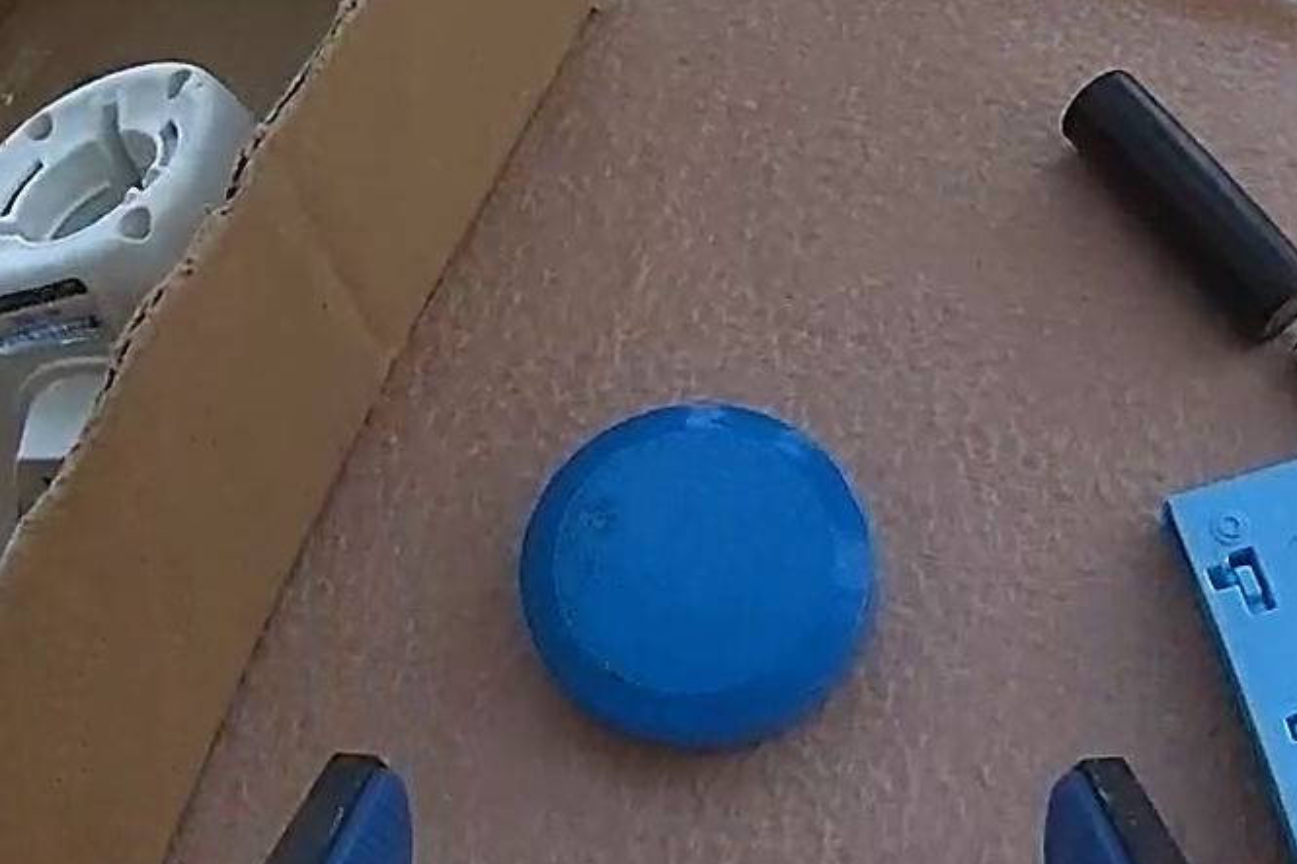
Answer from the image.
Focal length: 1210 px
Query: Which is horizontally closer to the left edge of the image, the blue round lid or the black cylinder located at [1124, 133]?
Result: the blue round lid
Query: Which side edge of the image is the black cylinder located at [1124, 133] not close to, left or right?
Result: left
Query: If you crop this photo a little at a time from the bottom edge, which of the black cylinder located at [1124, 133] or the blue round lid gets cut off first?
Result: the blue round lid
